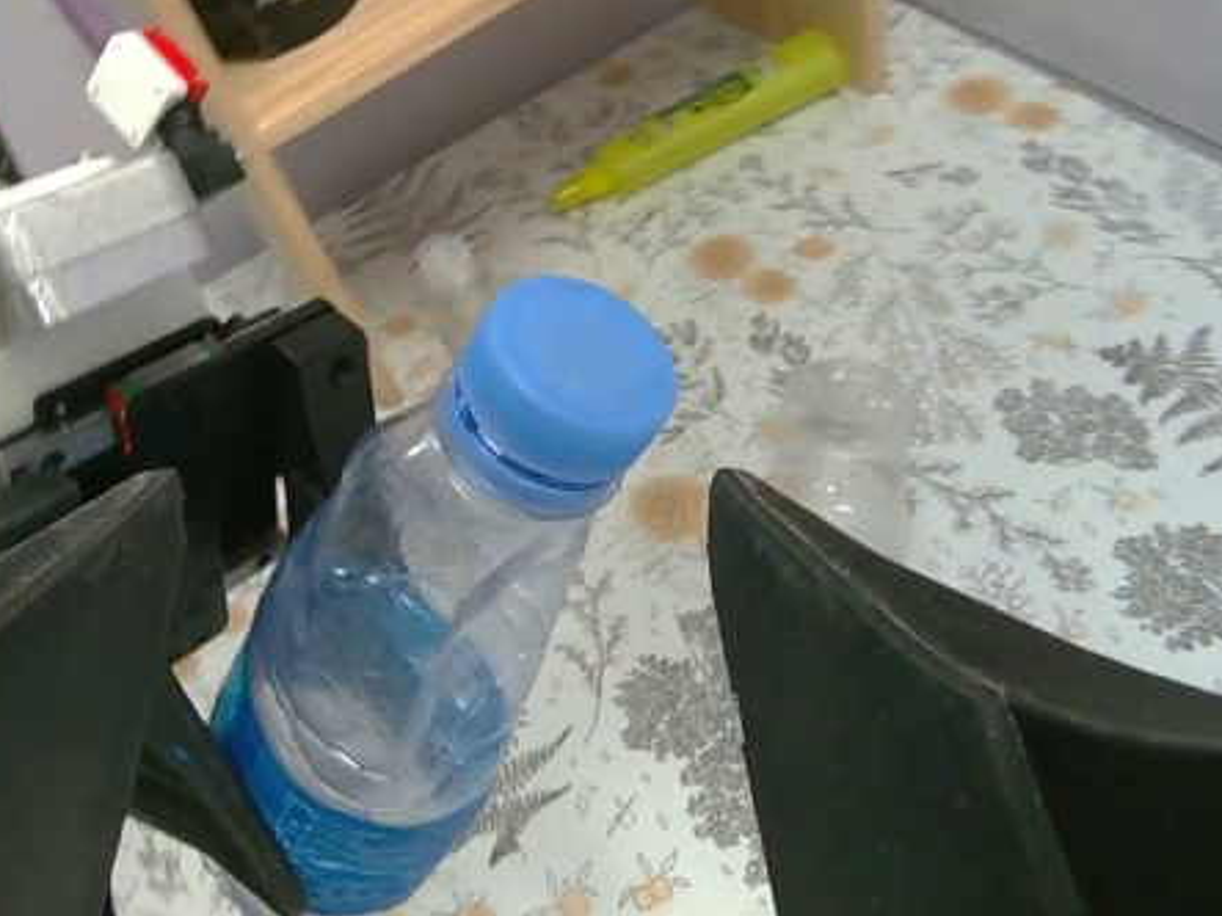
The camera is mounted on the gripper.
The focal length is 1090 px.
(1) Splitting the image down the middle, would the left piece hold more or less of the bottle near (371, 704) than the right piece?
Solution: more
(2) After rotating the image 360 degrees, does the bottle near (371, 704) appear to the left of the blue cap near (558, 379)?
Solution: yes
